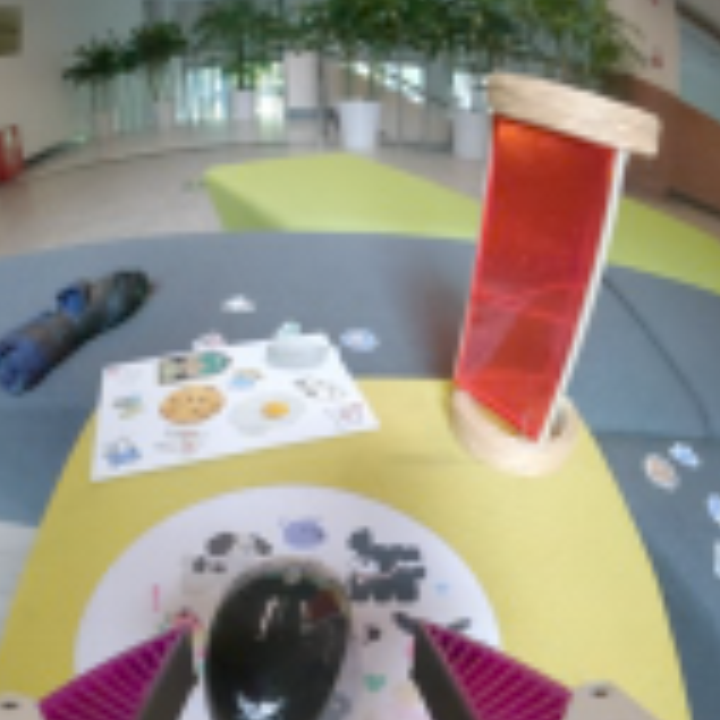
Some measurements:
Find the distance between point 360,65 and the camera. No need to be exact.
3937 millimeters
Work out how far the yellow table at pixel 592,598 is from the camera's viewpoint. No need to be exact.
257 millimeters
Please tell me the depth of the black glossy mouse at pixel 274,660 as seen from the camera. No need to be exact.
170 millimeters
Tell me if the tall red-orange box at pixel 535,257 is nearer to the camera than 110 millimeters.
no
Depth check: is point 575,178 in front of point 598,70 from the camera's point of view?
yes
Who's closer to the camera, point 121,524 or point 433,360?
point 121,524
